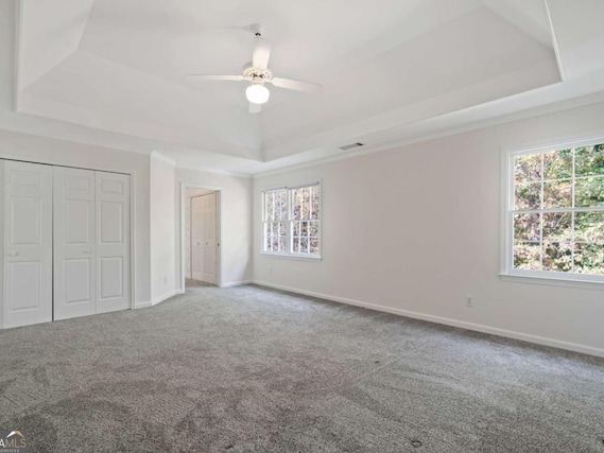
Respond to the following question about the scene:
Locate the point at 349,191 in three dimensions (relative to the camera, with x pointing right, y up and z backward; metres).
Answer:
(0.79, 0.58, -5.31)

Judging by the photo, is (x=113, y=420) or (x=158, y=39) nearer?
(x=113, y=420)

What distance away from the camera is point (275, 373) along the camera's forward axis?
268 cm

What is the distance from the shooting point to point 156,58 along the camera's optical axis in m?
3.61

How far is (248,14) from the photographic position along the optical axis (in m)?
2.92

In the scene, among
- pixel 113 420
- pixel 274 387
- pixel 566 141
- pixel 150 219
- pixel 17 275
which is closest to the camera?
pixel 113 420

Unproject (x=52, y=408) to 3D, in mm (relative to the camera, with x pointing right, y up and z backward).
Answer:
(-1655, -1211, -2114)

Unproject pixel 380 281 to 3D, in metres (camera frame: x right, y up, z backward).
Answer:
(1.19, -0.84, -4.88)

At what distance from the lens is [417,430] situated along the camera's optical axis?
1934mm

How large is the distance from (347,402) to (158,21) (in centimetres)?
366

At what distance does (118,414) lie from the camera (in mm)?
2064

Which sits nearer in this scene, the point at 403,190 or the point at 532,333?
the point at 532,333

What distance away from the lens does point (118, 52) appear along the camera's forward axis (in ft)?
11.4

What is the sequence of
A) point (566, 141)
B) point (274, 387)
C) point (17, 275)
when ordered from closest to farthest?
1. point (274, 387)
2. point (566, 141)
3. point (17, 275)

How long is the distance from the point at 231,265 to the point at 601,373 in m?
5.76

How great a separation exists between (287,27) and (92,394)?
3.52m

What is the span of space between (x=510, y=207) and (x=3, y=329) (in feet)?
20.0

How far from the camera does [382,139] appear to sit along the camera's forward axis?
4526 millimetres

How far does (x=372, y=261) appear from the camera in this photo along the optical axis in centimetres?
499

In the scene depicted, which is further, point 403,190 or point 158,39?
point 403,190

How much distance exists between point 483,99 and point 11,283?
18.9 feet

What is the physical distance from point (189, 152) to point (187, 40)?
6.45ft

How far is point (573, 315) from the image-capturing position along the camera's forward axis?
3228 mm
